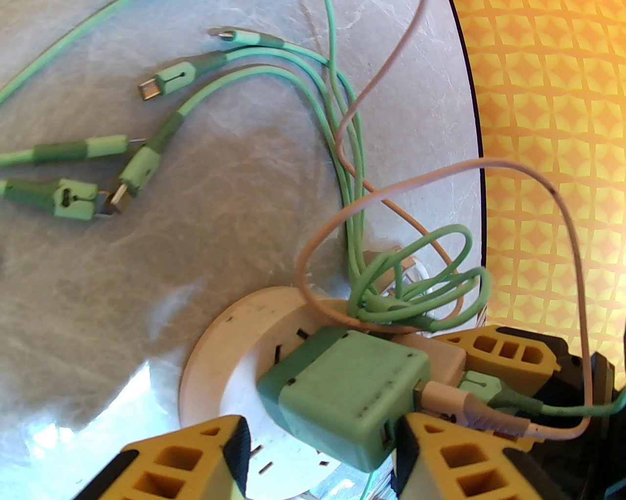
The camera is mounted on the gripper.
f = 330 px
Query: How far does the green plug at (342, 390) sit to either side of the jaws, in cm?
Result: 1.4 cm right
Query: Tell me how much farther the gripper must advance to line up with the round white socket at (215, 351). Give it in cm.
Result: 2.0 cm
Query: What would it take, sideways and vertically, for the arm to point at the round white socket at (215, 351), in cm?
Result: 2.6 cm left, then 0.7 cm up
